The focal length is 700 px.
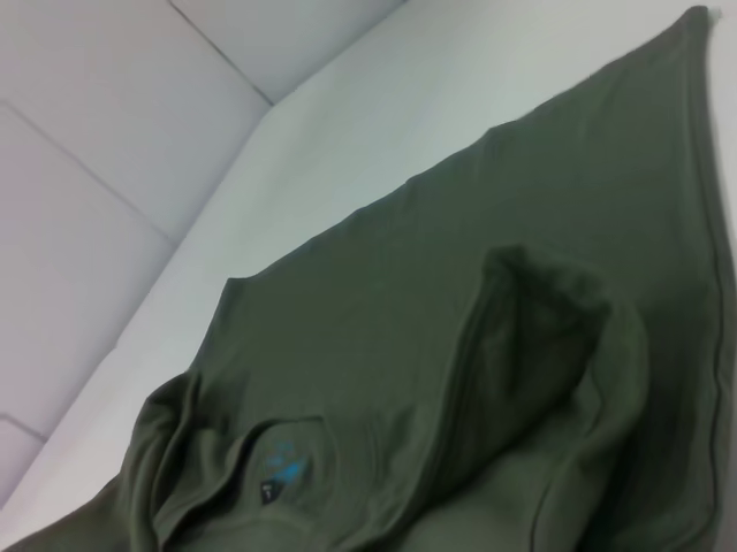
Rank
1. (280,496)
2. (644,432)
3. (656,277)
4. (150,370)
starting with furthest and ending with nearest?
(150,370) > (280,496) > (656,277) > (644,432)

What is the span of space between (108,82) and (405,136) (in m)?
0.68

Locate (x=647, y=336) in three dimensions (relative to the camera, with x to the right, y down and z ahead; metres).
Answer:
(0.119, 0.025, 0.307)

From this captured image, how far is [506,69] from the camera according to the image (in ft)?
2.12

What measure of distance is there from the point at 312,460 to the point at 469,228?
190 mm

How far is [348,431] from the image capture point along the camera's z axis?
1.389ft

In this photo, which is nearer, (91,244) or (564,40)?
(564,40)

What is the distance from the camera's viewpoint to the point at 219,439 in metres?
0.54

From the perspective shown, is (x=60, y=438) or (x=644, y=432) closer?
(x=644, y=432)

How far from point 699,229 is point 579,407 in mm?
102

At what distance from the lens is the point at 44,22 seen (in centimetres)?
111.8

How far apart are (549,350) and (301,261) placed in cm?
38.0

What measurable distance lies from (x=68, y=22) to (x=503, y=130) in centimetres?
89.8

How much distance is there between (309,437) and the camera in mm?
454

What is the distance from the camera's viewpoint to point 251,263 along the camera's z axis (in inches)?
32.12

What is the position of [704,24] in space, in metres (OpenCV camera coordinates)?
(0.210, -0.163, 0.451)

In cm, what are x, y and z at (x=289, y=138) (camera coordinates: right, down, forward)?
(-13.7, -22.5, 111.6)

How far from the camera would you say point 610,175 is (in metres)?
0.41

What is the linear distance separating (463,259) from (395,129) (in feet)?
1.10

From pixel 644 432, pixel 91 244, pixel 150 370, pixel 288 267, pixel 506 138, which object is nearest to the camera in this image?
pixel 644 432

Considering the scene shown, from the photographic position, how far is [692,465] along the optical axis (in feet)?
0.85

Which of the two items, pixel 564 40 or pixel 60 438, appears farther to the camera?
pixel 60 438

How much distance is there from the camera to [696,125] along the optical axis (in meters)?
0.38
